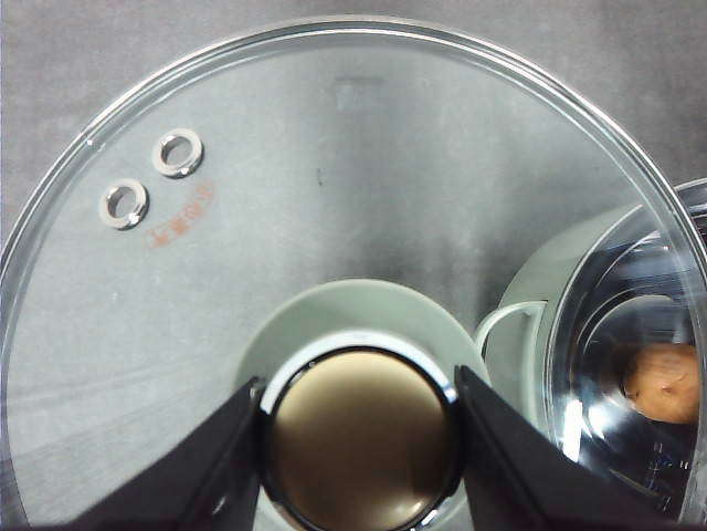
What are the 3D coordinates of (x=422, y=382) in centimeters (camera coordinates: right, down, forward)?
(1.0, 2.2, 9.5)

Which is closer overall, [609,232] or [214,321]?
[609,232]

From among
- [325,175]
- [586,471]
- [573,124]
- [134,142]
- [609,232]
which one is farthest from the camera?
[325,175]

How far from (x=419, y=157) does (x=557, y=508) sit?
397 millimetres

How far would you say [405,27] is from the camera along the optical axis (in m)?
0.18

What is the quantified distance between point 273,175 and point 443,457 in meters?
0.37

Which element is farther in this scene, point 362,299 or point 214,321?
point 214,321

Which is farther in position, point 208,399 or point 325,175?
point 325,175

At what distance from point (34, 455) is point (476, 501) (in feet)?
1.38

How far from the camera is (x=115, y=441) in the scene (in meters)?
0.40

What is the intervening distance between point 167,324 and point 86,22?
278mm

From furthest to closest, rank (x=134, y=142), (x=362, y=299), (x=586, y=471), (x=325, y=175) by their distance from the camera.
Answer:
(x=325, y=175) > (x=134, y=142) > (x=362, y=299) > (x=586, y=471)

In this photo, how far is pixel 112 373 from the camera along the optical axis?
411 millimetres

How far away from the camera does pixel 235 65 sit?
18.8 cm

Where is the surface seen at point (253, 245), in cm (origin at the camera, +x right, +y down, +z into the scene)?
(-9.8, -1.7, 42.9)

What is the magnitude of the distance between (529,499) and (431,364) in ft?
0.11

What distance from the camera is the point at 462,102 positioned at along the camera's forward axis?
0.44 m

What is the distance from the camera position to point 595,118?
0.18 meters

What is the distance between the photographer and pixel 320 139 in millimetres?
440

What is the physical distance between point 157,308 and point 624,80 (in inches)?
17.53

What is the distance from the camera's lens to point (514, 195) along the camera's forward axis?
1.413 feet

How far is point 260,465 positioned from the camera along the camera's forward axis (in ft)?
0.31

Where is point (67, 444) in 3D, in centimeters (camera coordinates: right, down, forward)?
(-23.5, 14.1, 39.5)
